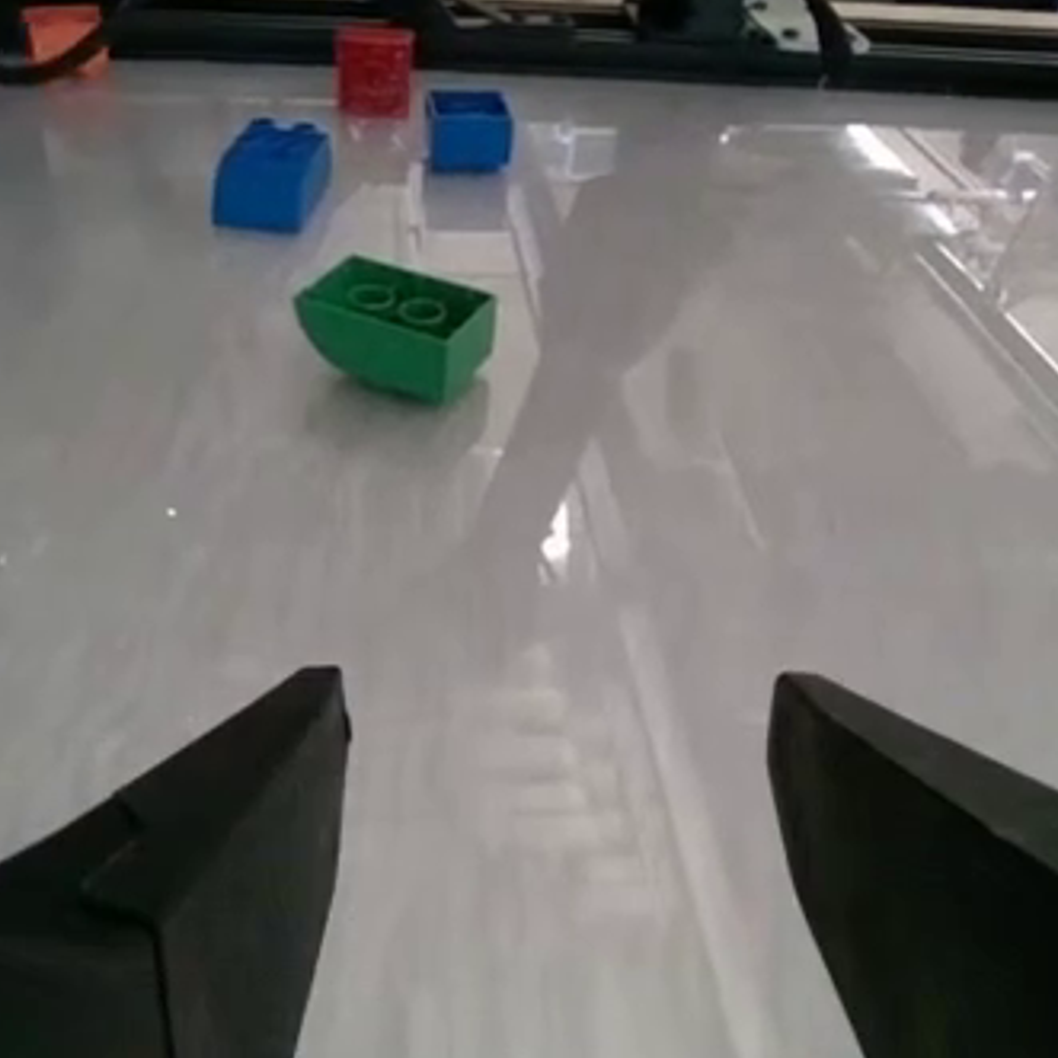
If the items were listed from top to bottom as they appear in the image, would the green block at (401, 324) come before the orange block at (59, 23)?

no

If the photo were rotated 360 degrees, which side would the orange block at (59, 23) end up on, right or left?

left

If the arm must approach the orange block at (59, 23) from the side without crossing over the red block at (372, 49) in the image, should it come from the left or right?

left

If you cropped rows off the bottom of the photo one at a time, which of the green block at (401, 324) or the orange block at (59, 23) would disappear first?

the green block

